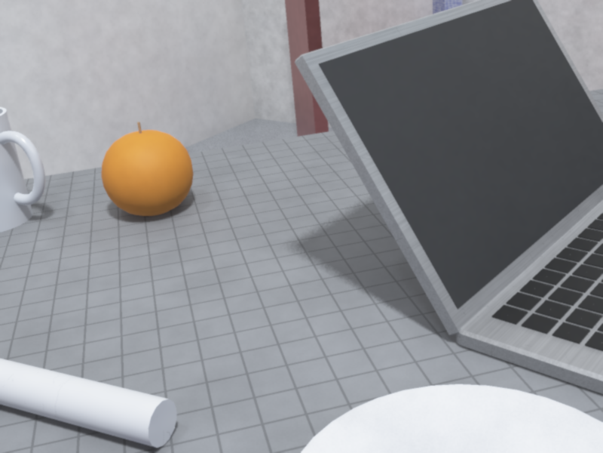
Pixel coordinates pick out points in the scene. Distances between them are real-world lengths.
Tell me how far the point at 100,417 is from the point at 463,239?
0.244m

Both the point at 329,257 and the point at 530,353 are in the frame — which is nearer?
the point at 530,353

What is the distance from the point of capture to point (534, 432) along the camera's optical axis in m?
0.346

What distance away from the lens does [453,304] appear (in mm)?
440

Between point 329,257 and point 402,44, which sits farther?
point 329,257

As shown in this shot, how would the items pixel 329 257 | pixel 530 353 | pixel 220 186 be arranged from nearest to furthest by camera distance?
pixel 530 353
pixel 329 257
pixel 220 186

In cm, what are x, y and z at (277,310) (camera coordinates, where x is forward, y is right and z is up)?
(49.8, -1.6, -5.8)

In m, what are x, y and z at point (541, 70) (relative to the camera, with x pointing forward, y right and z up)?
(0.604, 0.200, 0.130)

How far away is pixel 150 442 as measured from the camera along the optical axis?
1.209ft

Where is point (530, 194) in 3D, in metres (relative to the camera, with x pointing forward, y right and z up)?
(0.530, 0.167, 0.023)

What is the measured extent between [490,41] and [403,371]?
0.942 ft

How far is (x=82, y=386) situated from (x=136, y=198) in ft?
0.896

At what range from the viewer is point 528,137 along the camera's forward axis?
0.555 metres

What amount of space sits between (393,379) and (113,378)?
169mm

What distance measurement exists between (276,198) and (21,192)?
0.240 meters

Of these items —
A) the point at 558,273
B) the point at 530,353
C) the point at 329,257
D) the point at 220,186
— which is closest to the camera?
the point at 530,353

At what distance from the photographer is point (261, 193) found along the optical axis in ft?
2.313

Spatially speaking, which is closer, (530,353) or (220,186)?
(530,353)

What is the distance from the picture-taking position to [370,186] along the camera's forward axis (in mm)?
439

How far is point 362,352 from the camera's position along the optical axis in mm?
443

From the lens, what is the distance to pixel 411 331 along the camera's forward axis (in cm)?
45.9

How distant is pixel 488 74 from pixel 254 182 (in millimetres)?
274

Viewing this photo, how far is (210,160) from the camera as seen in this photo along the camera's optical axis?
2.671 ft
